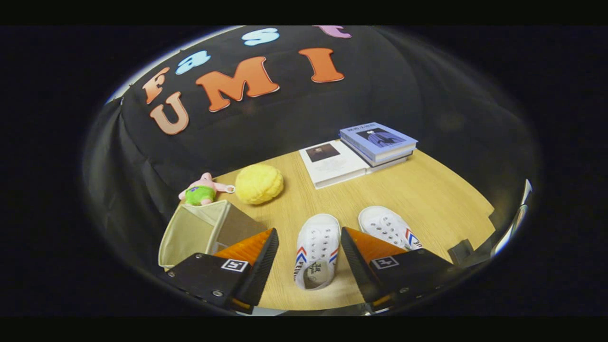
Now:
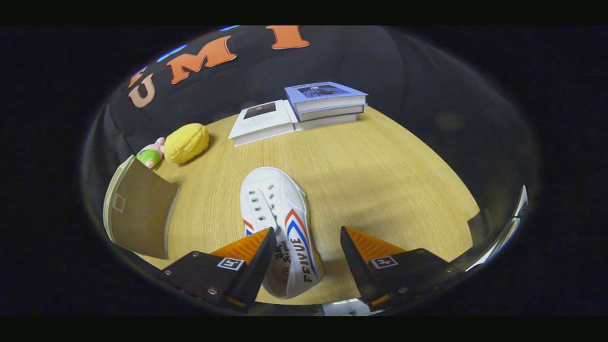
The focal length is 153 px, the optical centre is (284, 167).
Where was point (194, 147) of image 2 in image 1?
[277, 190]
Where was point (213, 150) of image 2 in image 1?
[292, 192]
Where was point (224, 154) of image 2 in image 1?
[309, 195]
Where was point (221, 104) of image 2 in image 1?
[274, 146]
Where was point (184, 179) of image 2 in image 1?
[269, 219]
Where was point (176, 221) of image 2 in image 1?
[281, 255]
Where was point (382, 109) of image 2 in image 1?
hidden
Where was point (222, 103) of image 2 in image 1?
[275, 145]
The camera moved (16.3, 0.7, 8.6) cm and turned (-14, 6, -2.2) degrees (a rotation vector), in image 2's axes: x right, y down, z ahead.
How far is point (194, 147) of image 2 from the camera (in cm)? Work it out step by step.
In image 1: (277, 190)
Lens distortion: too large to triangulate
Depth ≈ 32.8 cm
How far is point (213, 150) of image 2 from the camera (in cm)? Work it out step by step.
In image 1: (292, 192)
Lens distortion: too large to triangulate
Depth ≈ 36.0 cm
